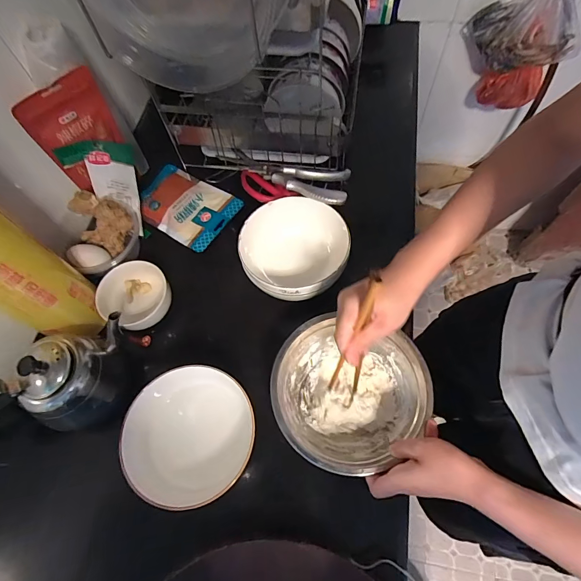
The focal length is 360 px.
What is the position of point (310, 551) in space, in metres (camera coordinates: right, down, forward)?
(0.022, 0.289, 0.397)

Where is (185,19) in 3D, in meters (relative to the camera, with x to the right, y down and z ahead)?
(-0.115, -0.296, 0.390)

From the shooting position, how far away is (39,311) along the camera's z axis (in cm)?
45.0

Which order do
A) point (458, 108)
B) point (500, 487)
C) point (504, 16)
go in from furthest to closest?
point (458, 108)
point (504, 16)
point (500, 487)

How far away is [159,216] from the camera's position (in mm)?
632

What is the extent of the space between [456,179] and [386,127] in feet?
1.583

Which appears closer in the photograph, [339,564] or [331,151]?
[339,564]

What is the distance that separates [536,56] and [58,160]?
0.969 meters

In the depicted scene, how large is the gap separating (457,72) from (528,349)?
0.897 metres

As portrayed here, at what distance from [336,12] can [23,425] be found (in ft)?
2.538

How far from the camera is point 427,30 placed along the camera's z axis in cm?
86.4

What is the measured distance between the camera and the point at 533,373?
34.6 centimetres

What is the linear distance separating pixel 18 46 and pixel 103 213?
223mm

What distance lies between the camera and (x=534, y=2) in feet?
2.428

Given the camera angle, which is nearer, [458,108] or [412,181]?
[412,181]

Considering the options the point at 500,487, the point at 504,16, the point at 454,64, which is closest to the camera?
the point at 500,487

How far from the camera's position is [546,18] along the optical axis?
0.733m

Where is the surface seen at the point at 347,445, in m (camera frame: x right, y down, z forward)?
(0.075, 0.202, 0.467)

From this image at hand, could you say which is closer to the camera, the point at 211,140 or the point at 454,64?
the point at 211,140

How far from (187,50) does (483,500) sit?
0.558 metres

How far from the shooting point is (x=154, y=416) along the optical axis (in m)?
0.446

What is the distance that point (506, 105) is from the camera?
2.952 ft

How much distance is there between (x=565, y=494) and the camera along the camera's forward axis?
1.055ft
